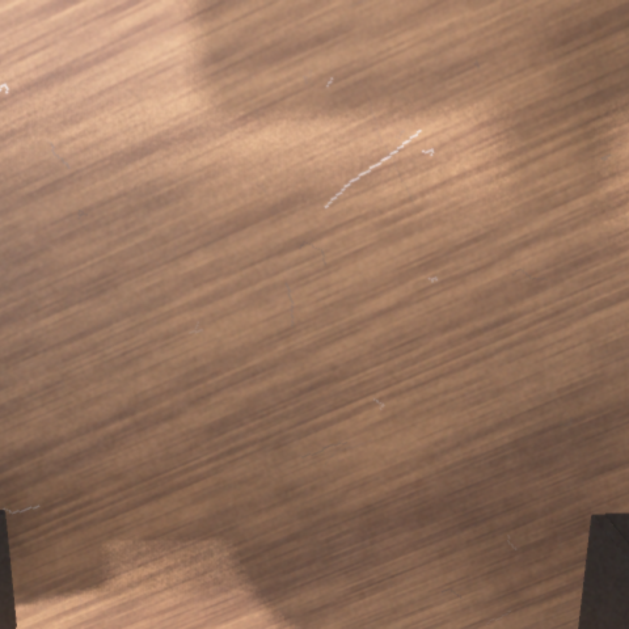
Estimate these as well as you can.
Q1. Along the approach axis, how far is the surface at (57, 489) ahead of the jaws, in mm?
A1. 7 mm.

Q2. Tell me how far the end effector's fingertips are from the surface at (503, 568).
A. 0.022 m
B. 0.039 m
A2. B.

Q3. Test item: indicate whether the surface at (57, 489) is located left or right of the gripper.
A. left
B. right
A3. A.

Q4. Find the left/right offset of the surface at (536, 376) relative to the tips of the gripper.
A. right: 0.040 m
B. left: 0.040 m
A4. A.

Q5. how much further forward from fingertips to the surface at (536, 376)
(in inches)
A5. 0.3 in.

